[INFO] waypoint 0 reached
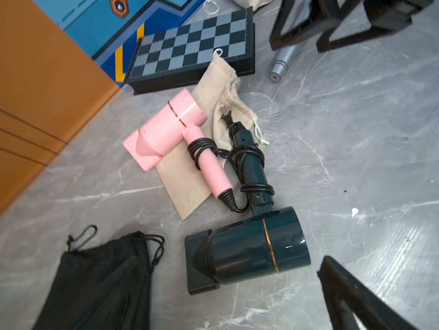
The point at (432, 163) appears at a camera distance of 23 cm.
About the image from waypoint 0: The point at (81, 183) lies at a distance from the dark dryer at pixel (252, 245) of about 41 cm.
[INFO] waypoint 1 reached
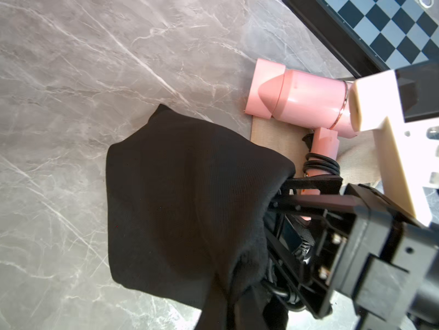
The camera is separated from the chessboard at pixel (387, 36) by 28 cm.
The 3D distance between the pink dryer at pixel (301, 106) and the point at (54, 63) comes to 33 cm.
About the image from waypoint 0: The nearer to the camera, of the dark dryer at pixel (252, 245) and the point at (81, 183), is the dark dryer at pixel (252, 245).
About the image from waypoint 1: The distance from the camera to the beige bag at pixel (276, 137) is 28 cm.
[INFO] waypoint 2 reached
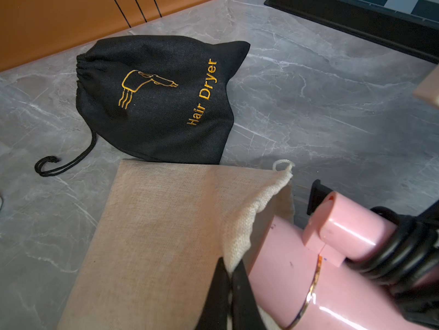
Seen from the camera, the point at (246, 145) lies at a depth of 26 cm.
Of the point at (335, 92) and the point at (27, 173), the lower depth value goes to the point at (335, 92).
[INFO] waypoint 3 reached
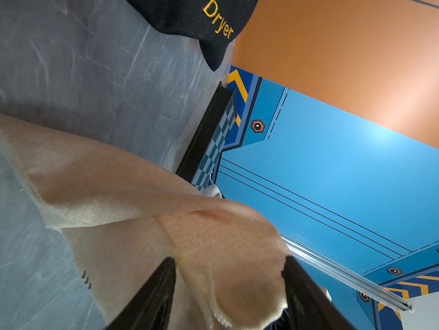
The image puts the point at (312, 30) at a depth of 38 cm.
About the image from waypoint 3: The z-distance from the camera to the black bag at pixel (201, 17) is 17 cm.
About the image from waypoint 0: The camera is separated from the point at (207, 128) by 37 cm.
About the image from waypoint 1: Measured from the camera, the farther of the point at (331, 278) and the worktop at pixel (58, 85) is the worktop at pixel (58, 85).
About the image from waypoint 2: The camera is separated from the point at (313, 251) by 12 cm.
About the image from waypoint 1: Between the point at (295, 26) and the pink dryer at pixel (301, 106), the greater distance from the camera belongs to the point at (295, 26).
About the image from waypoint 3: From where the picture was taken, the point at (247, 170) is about 71 cm away.
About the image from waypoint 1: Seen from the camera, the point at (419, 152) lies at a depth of 11 cm.
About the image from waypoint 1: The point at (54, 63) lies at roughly 26 cm from the camera.
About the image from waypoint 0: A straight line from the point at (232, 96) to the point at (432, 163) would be 30 cm long.
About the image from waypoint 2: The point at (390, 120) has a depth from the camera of 23 cm.
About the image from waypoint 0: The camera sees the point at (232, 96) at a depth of 31 cm.
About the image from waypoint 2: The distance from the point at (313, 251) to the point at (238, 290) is 8 cm.
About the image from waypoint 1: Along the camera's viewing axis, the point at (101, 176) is 25 cm out.
